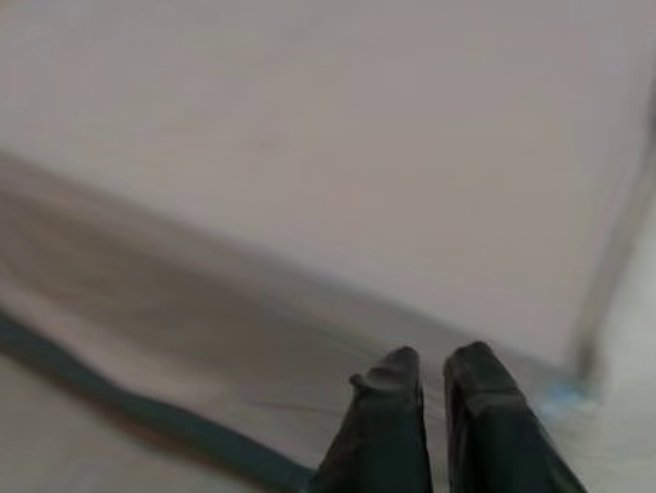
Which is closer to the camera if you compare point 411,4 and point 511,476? point 511,476
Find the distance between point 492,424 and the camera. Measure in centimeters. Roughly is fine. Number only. 8
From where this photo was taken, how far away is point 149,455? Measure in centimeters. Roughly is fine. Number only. 85
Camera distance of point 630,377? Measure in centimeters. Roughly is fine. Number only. 38
